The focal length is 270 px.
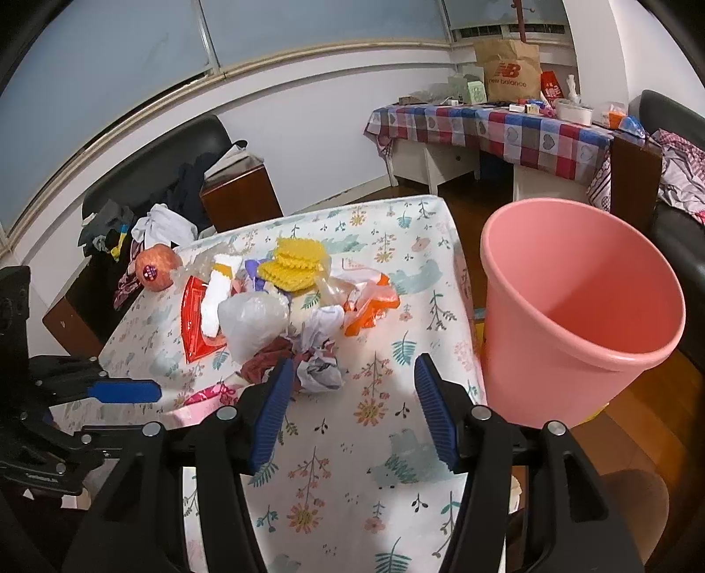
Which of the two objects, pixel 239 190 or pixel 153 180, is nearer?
pixel 239 190

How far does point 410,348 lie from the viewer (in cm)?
19.8

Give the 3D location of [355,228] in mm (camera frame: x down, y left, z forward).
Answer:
(-82, -1, 346)

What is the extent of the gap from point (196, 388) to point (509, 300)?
272 millimetres

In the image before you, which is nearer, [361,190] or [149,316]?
[149,316]

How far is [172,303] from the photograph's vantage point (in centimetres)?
33.6

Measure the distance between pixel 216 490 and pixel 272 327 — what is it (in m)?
0.160

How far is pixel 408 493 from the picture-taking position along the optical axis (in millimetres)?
119

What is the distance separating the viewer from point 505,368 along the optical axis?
8.06 inches

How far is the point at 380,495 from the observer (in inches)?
4.81

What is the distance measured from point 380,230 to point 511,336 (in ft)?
0.684

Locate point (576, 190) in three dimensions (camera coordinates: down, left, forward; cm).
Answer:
(-35.3, -78.0, 66.3)

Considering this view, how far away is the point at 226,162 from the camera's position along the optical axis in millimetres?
822

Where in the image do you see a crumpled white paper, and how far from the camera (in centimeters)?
(319,347), 18.9 centimeters

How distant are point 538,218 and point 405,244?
16.2cm

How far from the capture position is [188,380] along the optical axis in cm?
22.3

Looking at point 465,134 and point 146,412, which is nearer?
point 146,412

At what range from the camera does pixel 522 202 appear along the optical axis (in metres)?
0.241

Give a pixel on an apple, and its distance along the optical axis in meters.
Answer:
[152,269], 0.342 meters

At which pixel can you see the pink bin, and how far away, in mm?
(577, 308), 274 mm
